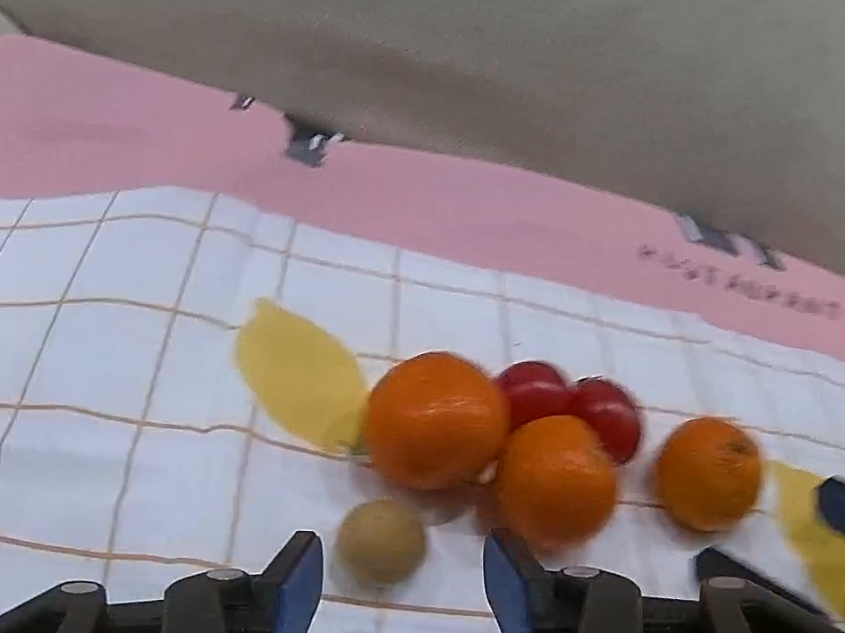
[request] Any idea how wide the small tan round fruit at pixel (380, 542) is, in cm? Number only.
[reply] 2.9
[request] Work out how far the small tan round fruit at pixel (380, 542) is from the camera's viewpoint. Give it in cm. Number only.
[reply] 19.1
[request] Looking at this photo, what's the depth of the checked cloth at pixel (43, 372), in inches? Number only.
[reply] 8.6
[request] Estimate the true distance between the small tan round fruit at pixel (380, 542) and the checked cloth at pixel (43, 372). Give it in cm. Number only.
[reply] 13.7
